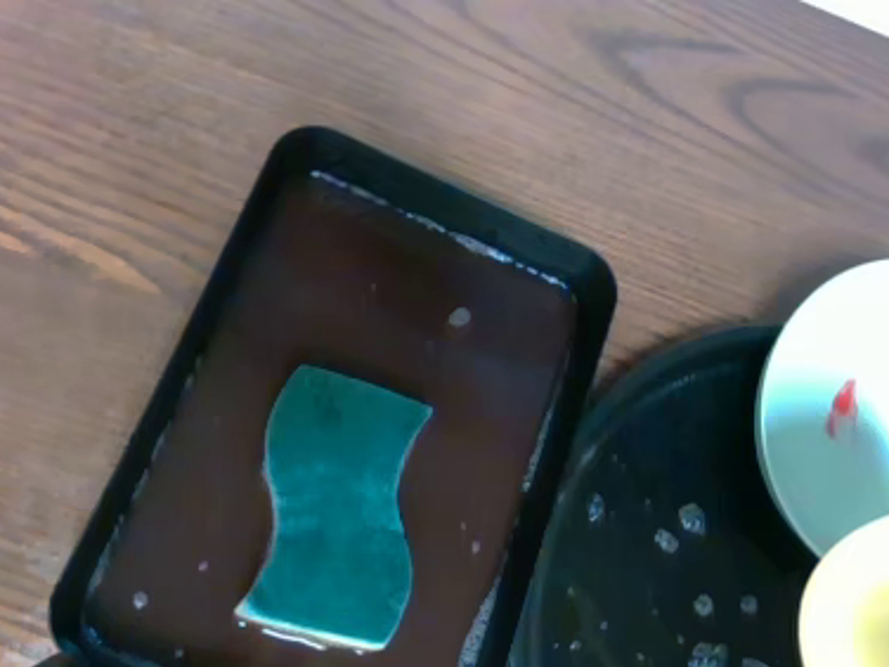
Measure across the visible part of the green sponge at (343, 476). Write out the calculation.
Physical size ≈ 12.8 cm
Endpoints: (316, 647), (360, 378)
Size in the image = √((360 − 316)² + (647 − 378)²) = 273 px
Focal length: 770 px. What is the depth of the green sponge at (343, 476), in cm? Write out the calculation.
Depth = focal length × physical size / size in the image = 770 × 12.8 / 273 = 36.1 cm
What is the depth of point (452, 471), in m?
0.383
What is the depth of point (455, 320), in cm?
40.2
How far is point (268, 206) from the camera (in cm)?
39.0
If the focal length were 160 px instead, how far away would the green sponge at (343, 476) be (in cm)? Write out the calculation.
Depth = focal length × physical size / size in the image = 160 × 12.8 / 273 = 7.5 cm
